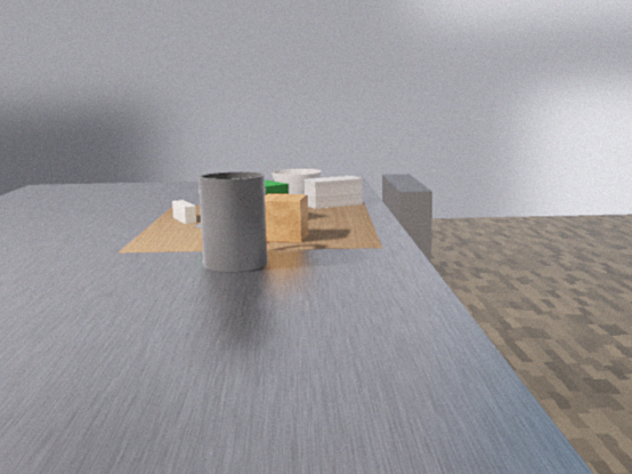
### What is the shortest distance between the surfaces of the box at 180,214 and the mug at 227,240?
About 21.0 centimetres.

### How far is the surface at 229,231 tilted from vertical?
About 0°.

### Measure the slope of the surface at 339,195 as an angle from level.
About 90°.

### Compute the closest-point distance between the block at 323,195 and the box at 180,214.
About 20.3 centimetres.

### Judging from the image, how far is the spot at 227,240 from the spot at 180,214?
About 31.9 centimetres.

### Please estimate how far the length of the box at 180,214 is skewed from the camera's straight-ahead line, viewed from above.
About 27°.

